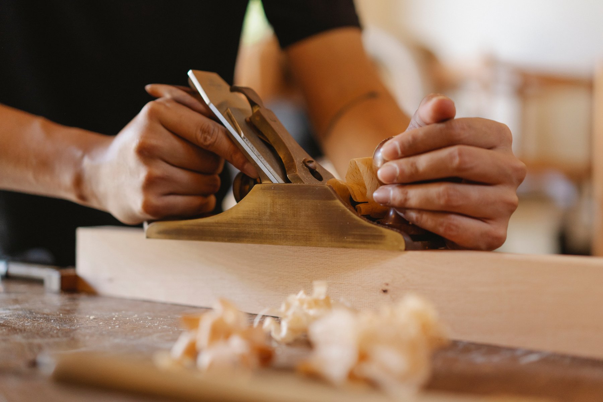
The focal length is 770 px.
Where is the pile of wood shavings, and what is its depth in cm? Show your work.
Location: (329, 337)
Endpoints: (180, 337), (445, 342)
Apparent size = sqrt((445 - 180)^2 + (342 - 337)^2) = 265 px
Real size: about 14.7 cm
Distance from the camera = focal length * real size / apparent size = 770 * 14.7 / 265 = 42.7 cm
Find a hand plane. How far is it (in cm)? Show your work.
Location: (284, 188)
Endpoints: (190, 84), (444, 246)
Apparent size = sqrt((444 - 190)^2 + (246 - 84)^2) = 301 px
Real size: about 23.5 cm
Distance from the camera = focal length * real size / apparent size = 770 * 23.5 / 301 = 60.1 cm
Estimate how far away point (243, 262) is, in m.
0.61
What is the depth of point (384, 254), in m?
0.55
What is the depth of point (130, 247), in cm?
68.8
